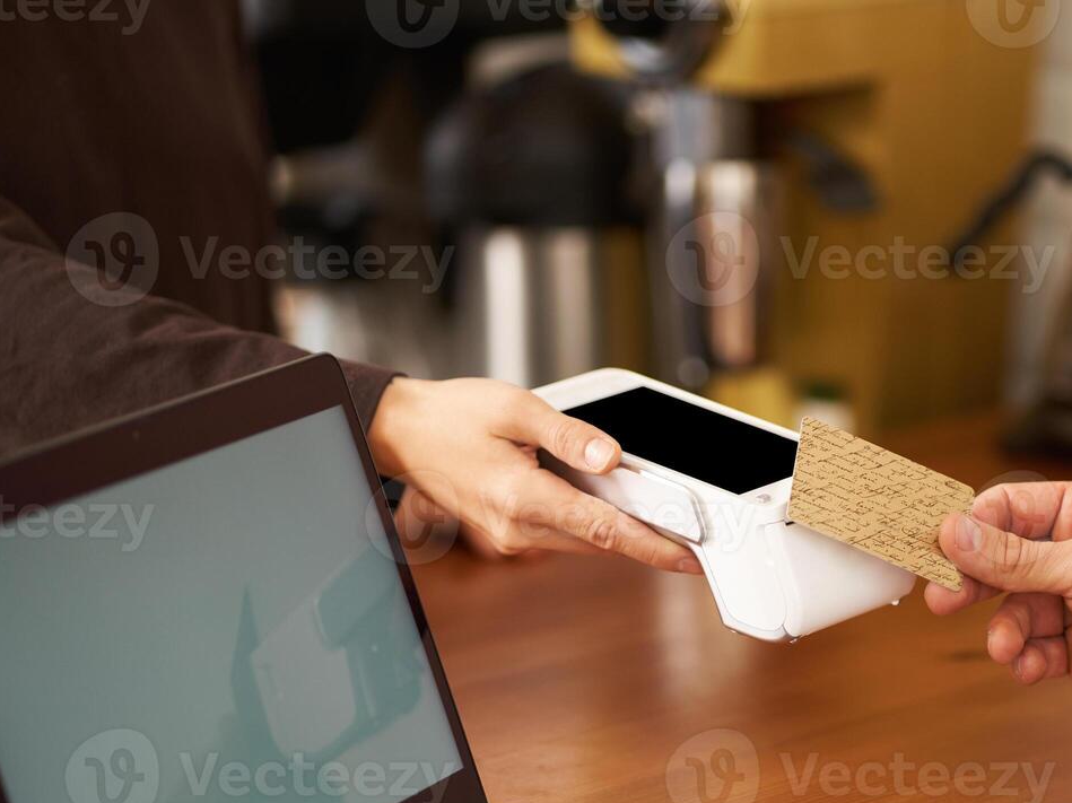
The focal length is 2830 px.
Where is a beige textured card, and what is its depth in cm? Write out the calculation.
Pixel: (876, 499)
Edges: (796, 453), (960, 578)
Size in pixels = sqrt((960 - 796)^2 + (578 - 453)^2) = 206 px
Physical size: about 9.2 cm
Depth = focal length * physical size / size in pixels = 2830 * 9.2 / 206 = 126.4 cm
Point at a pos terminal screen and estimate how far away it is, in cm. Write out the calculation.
Pixel: (691, 438)
Edges: (567, 409), (791, 470)
Size in pixels = sqrt((791 - 567)^2 + (470 - 409)^2) = 232 px
Physical size: about 10.8 cm
Depth = focal length * physical size / size in pixels = 2830 * 10.8 / 232 = 131.7 cm
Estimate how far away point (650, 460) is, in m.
1.305
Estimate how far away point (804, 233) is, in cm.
207.4
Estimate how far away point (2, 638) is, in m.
1.061
